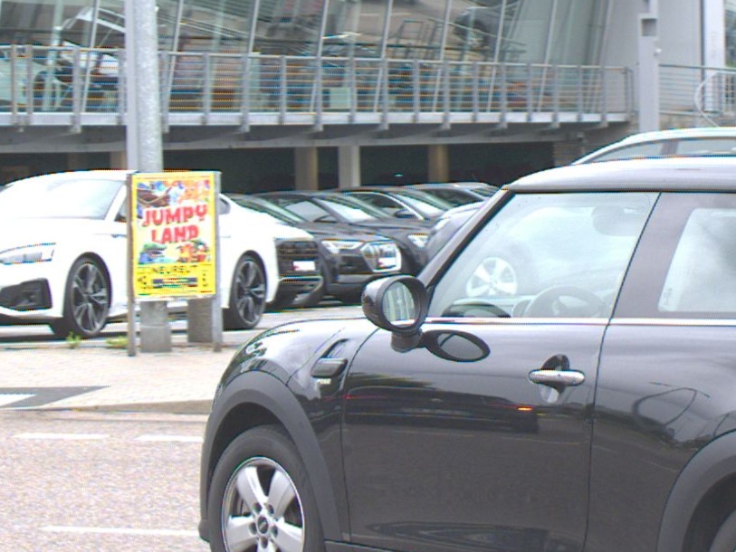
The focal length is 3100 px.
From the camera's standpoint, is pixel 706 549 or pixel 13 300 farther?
pixel 13 300

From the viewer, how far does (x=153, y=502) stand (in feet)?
43.9

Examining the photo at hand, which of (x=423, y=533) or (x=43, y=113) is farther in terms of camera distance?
(x=43, y=113)

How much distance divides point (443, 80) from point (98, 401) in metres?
34.3

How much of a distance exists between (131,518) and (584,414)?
16.2 ft

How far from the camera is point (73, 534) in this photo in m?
12.1

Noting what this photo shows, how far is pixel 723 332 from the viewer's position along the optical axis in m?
7.84

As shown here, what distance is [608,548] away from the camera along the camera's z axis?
8.13 m

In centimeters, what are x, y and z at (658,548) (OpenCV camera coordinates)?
(73, 68, 788)

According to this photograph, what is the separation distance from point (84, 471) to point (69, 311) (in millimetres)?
9420

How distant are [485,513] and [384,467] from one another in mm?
527

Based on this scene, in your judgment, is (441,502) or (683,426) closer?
(683,426)

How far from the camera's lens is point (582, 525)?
8.24 m

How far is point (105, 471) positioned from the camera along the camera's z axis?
14.9m

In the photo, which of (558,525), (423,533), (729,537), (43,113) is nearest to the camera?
(729,537)

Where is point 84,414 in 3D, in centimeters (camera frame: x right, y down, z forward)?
(-166, 81, 1820)

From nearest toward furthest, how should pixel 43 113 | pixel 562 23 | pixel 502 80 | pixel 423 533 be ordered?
pixel 423 533 → pixel 43 113 → pixel 502 80 → pixel 562 23

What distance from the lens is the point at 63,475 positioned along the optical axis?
48.1ft

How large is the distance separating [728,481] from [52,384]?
12.4 meters

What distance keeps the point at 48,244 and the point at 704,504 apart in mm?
16893

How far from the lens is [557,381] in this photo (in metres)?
8.35

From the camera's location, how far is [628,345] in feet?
26.7

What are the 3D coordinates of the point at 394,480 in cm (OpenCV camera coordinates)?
(8, 59, 913)
